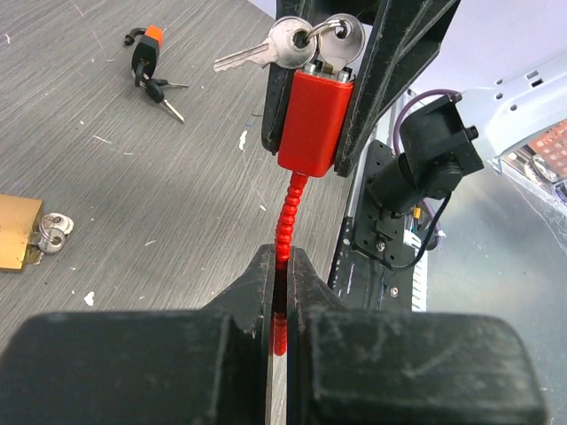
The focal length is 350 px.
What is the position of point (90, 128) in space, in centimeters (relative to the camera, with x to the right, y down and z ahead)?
(-18.4, -8.2, 32.9)

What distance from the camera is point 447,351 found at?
3.2cm

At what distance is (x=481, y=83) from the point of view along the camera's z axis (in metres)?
0.62

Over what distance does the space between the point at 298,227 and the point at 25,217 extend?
24.8 centimetres

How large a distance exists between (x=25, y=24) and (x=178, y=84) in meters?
0.16

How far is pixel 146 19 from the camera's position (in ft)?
1.43

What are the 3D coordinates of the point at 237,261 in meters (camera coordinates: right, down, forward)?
(-0.044, 0.046, 0.335)

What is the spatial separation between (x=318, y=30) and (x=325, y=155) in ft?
0.12

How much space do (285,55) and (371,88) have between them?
0.03m

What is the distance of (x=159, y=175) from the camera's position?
34.0 cm

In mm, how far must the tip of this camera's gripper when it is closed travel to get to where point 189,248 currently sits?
190

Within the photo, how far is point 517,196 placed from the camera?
0.66 metres

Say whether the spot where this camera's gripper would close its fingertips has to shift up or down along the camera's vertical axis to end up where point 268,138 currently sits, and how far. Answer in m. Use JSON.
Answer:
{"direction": "up", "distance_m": 0.042}

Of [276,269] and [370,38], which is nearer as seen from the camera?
[370,38]

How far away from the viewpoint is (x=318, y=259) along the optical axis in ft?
1.25

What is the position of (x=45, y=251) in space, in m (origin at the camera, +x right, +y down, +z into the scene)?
(-0.178, 0.028, 0.257)

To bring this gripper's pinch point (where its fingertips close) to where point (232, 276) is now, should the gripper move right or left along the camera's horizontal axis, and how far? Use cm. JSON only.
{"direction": "left", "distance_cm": 4.5}

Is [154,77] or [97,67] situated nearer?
[97,67]

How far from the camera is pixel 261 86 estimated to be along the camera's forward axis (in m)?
0.47

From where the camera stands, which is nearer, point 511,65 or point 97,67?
point 97,67

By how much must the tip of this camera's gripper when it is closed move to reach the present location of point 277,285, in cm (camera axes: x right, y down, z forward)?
(0.0, 0.9, -2.5)

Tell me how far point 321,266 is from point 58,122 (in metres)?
0.29

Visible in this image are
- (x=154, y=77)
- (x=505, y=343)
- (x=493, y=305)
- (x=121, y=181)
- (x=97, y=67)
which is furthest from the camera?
(x=493, y=305)

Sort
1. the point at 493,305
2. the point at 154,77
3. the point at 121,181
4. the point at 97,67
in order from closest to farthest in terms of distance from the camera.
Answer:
the point at 121,181 → the point at 97,67 → the point at 154,77 → the point at 493,305

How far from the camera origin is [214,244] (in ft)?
1.09

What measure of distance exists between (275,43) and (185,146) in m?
0.28

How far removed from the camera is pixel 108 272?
0.914ft
